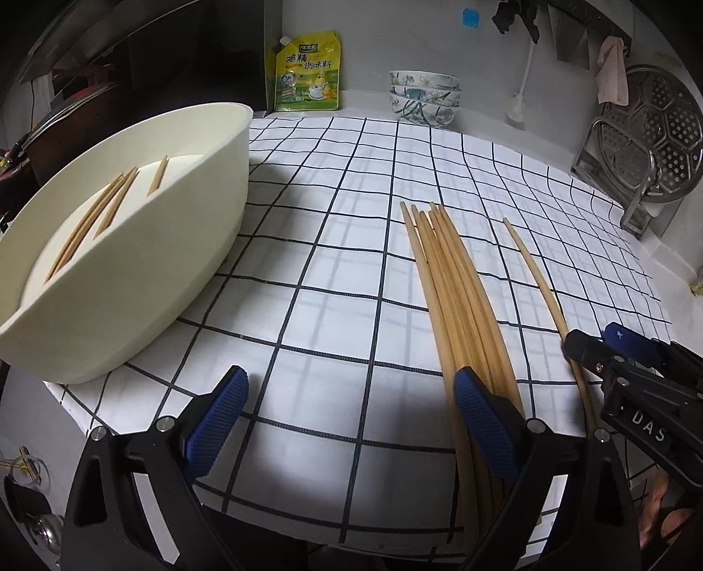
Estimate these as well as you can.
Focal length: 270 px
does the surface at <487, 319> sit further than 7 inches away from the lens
No.
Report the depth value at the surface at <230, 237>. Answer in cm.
Approximately 14.9 centimetres.
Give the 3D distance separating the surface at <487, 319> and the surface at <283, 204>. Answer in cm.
Approximately 17.6 centimetres.
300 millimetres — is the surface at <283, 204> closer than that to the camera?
Yes.
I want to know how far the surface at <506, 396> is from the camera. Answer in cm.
Approximately 11.5 centimetres.
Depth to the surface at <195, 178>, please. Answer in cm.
Approximately 9.1 centimetres.
